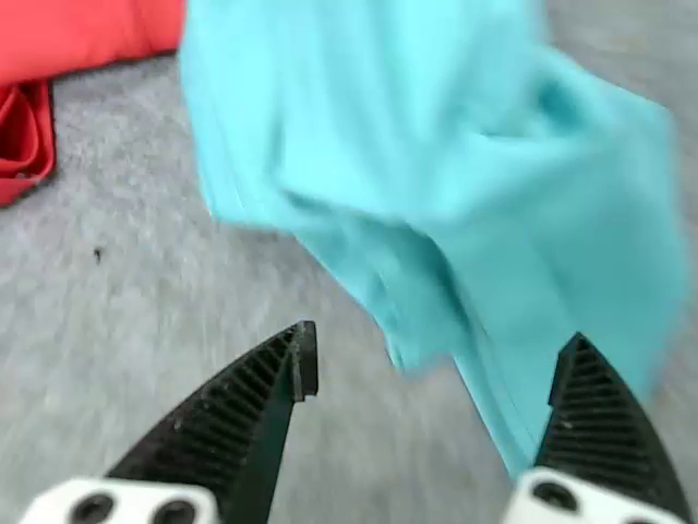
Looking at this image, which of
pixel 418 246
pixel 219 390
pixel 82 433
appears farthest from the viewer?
pixel 82 433

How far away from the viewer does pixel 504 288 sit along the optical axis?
18.2 centimetres

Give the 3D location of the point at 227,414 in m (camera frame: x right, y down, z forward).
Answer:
(-0.021, 0.030, 0.096)

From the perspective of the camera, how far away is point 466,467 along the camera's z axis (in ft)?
0.71

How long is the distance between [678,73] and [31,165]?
0.26 metres

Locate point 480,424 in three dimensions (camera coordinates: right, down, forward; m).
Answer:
(0.061, 0.071, 0.213)

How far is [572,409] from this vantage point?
0.306 ft

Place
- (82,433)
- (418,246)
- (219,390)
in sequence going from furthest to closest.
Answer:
(82,433) → (418,246) → (219,390)

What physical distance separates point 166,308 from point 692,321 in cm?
22.1

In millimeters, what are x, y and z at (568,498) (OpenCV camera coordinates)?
(33, 35, 71)

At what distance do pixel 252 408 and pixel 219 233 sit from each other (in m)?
0.12

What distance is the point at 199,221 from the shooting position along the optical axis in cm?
21.6

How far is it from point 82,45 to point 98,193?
0.201 feet

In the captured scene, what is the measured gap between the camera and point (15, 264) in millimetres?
224

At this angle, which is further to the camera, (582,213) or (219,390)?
(582,213)

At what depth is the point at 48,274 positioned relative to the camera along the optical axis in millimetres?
223

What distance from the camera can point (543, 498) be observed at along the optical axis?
2.88 inches

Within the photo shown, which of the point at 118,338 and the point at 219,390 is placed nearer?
the point at 219,390

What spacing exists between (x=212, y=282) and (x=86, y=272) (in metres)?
0.06

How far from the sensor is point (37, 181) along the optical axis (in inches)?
8.35

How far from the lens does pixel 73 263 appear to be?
0.22 meters

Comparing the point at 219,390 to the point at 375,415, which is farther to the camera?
the point at 375,415

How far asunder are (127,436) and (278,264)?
10.4 cm
